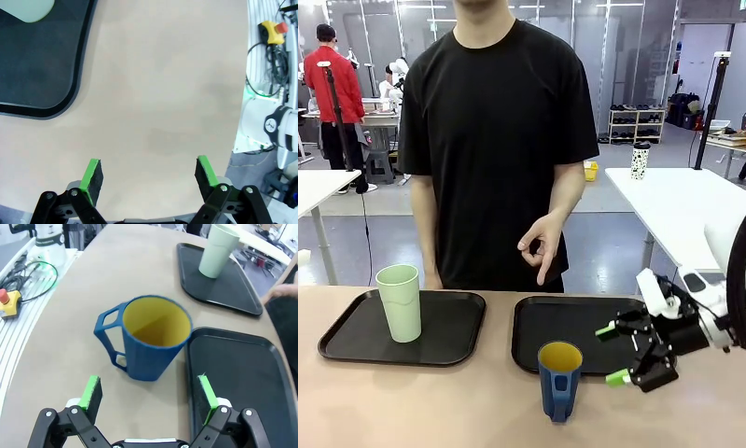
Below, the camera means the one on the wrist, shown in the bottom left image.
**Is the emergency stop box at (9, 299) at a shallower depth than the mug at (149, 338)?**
nope

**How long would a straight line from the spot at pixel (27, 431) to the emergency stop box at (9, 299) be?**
44.0 cm

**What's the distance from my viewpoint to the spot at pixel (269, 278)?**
265.6 cm

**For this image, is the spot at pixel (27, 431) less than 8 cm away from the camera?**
nope

